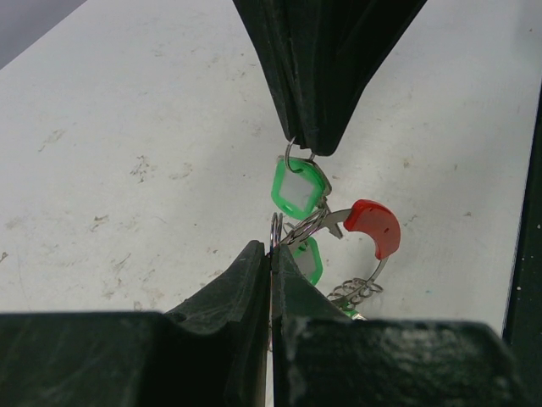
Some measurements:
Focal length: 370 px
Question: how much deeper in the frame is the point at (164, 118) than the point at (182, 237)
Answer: 3.9 inches

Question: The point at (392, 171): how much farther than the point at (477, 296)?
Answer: 2.9 inches

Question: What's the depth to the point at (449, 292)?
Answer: 10.3 inches

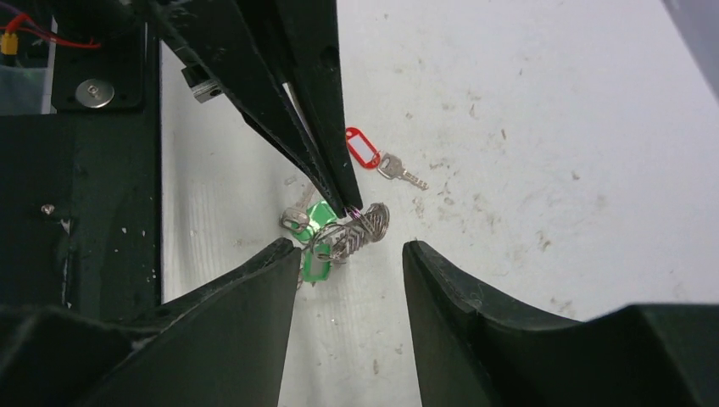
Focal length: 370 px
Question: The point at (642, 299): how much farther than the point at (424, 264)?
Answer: 10.2 inches

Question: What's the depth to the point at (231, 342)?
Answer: 2.8 inches

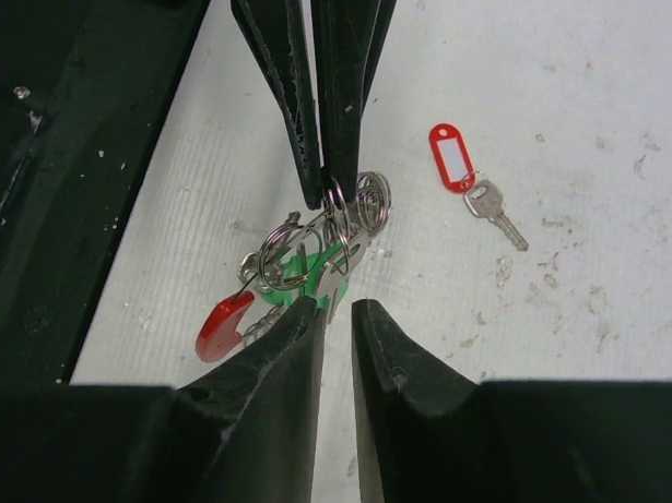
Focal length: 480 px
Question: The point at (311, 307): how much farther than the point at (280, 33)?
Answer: 0.9 inches

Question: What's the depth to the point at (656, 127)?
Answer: 13.4 inches

